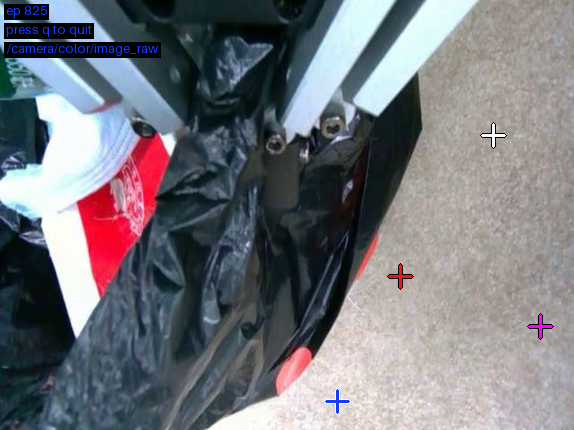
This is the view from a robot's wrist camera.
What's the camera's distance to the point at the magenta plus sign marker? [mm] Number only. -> 312
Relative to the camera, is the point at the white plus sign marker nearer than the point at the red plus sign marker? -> Yes.
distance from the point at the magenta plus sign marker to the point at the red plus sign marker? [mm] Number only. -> 146
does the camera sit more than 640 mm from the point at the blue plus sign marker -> No.
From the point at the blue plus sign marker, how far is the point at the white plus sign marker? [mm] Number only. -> 338
